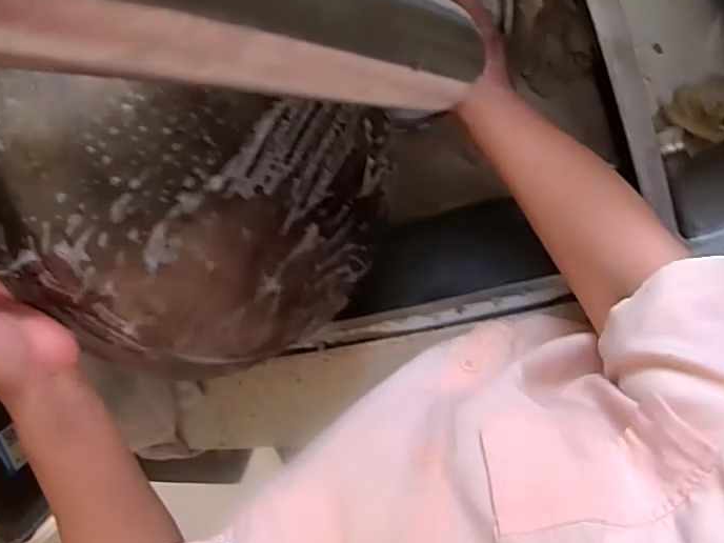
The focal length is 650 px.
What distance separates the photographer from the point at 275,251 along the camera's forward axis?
0.368m

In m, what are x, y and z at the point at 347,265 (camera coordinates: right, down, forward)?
(-0.009, -0.004, 0.429)

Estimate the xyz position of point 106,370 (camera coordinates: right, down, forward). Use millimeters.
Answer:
(-238, 99, 571)

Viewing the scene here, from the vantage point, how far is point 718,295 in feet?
0.908

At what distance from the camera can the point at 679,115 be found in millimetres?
553

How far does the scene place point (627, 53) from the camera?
1.218 ft

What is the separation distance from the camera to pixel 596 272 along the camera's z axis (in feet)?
1.134

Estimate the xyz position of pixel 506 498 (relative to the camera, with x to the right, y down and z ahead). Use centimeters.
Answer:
(5.6, 9.1, 24.0)

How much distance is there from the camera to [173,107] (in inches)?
12.35

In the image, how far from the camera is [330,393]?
21.58 inches

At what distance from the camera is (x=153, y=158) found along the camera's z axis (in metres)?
0.314

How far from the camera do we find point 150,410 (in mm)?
599
